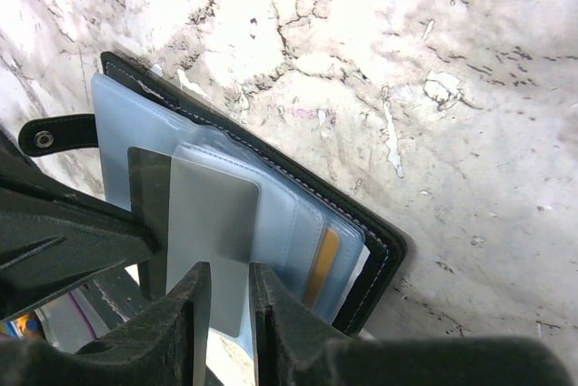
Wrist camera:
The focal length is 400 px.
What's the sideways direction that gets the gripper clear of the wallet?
left
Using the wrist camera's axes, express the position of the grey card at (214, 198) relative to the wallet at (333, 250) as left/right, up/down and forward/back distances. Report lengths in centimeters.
left 3.9, up 1.8, forward 2.4
